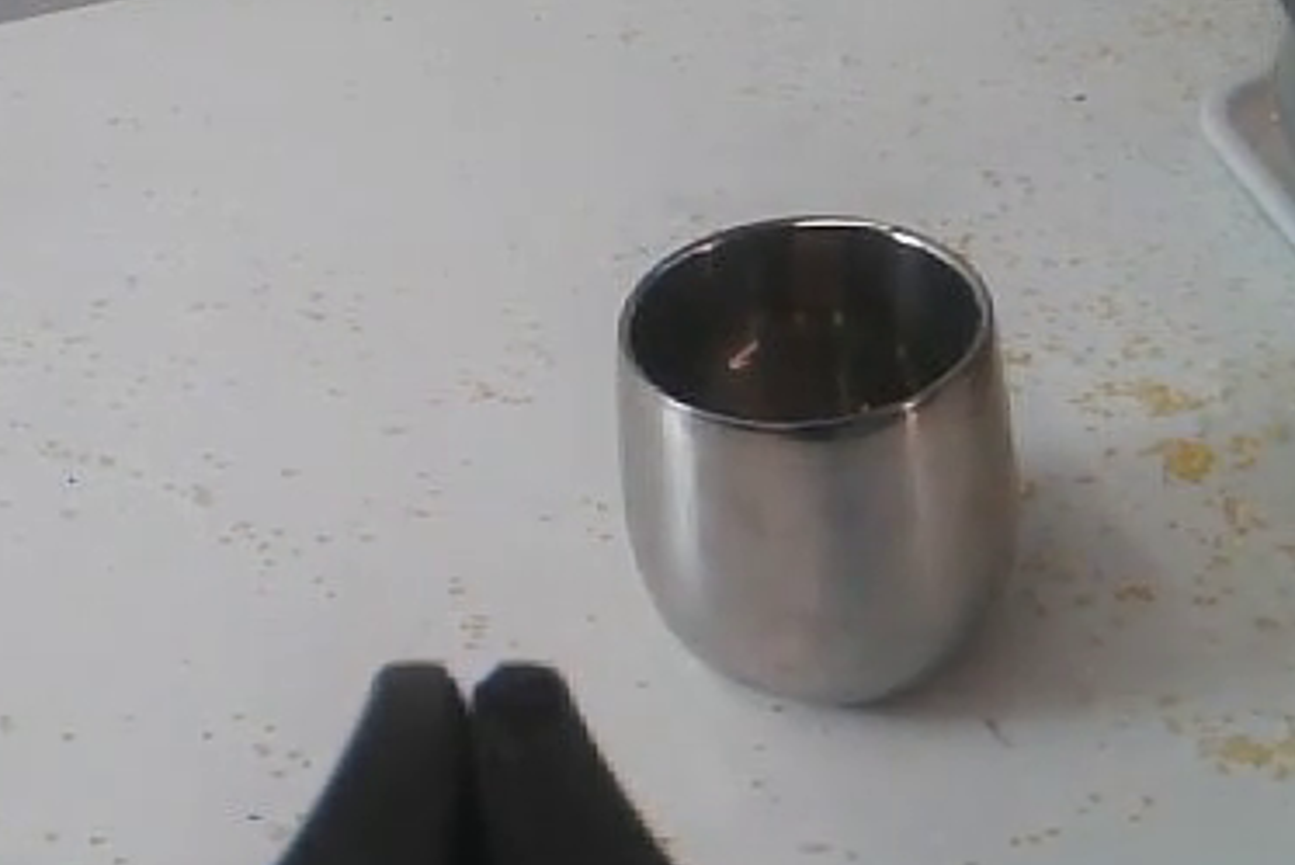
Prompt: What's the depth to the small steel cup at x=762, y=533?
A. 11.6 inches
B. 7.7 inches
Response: A

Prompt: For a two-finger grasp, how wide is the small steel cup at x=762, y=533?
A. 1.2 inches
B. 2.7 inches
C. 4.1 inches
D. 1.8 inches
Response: B

